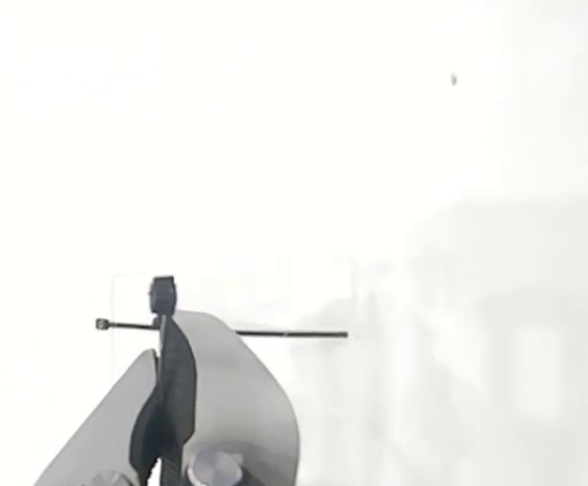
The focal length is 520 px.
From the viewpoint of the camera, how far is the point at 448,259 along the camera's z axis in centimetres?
19.8

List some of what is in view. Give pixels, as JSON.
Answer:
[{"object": "zip tie", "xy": [294, 333]}]

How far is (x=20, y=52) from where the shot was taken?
29.0cm

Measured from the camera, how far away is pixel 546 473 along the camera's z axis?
0.580 ft

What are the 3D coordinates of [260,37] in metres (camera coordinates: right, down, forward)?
(-0.018, -0.084, 0.242)

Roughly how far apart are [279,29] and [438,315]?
0.136 meters

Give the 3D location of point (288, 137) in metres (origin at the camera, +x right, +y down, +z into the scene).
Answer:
(-0.005, -0.041, 0.228)

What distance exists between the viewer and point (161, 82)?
25.6 cm

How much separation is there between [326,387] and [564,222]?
97 millimetres

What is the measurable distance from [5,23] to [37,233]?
0.411 ft

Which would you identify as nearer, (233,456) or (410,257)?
(233,456)

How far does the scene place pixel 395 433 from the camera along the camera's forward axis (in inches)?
7.45

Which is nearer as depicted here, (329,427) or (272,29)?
(329,427)

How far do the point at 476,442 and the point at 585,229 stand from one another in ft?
0.258

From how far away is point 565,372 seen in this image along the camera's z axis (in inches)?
7.23

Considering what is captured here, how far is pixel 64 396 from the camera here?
23.9 centimetres

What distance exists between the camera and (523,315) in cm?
19.0

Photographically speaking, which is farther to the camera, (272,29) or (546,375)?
(272,29)
